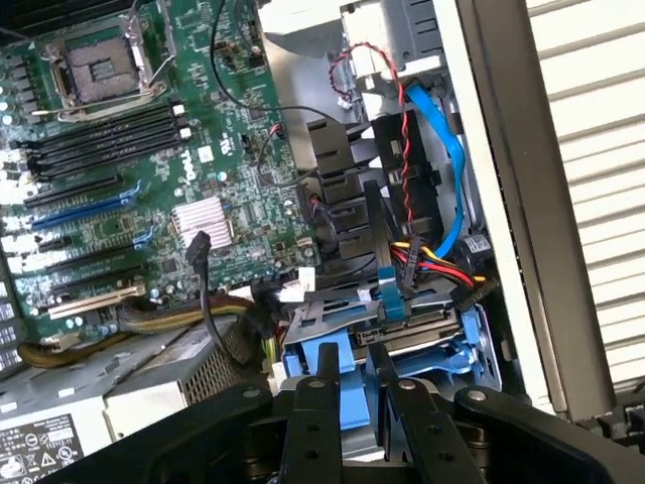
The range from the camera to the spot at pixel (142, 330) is 11 inches.
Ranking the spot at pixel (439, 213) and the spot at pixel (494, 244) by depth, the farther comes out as the spot at pixel (439, 213).
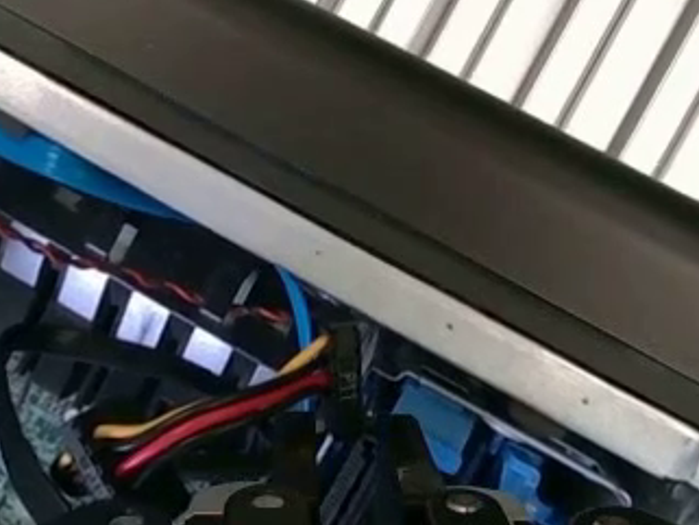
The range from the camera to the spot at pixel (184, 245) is 9 inches.
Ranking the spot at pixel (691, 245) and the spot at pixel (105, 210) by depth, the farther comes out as the spot at pixel (105, 210).
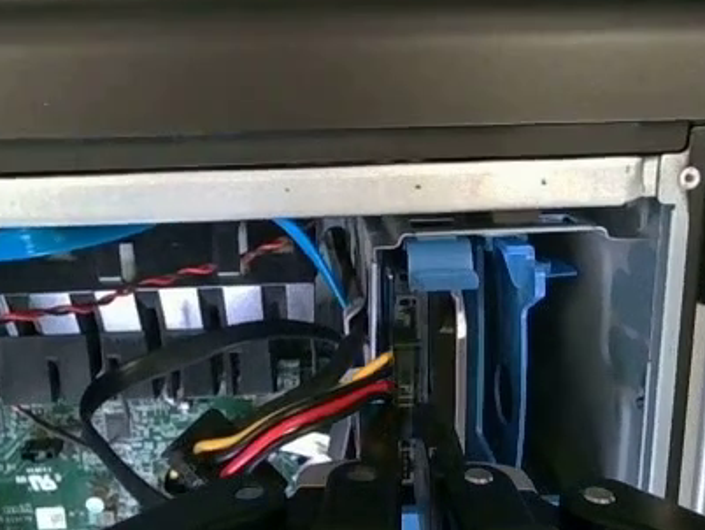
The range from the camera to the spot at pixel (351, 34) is 6 inches.
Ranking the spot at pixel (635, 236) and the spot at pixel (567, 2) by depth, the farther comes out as the spot at pixel (635, 236).
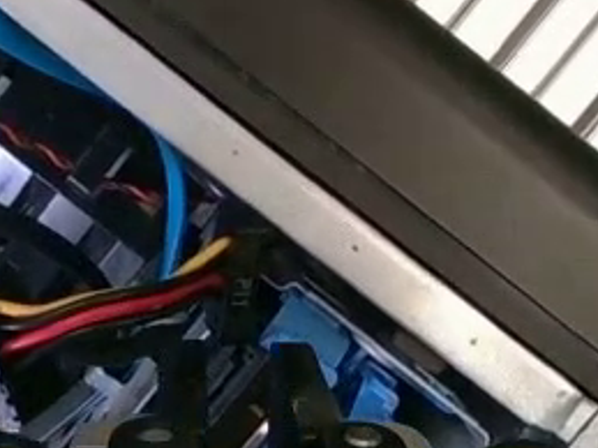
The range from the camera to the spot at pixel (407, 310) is 7 inches.
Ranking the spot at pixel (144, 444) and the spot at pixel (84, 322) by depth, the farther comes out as the spot at pixel (84, 322).
